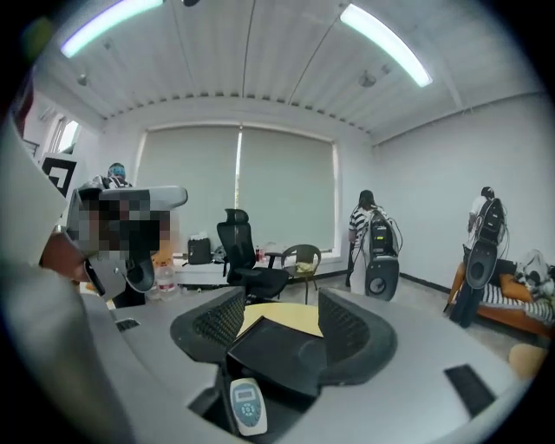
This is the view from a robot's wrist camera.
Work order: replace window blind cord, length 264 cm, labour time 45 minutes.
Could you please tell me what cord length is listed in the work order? The cord length listed in the work order is 264 cm.
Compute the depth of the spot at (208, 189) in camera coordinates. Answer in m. 2.06 metres
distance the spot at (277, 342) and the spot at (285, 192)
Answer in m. 2.29 metres
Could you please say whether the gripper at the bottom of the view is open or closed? The gripper is open, with a gap between its two dark jaws.
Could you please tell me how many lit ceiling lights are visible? There are two lit ceiling lights visible.
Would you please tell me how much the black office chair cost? I'm afraid the photo can't show how much the black office chair cost.
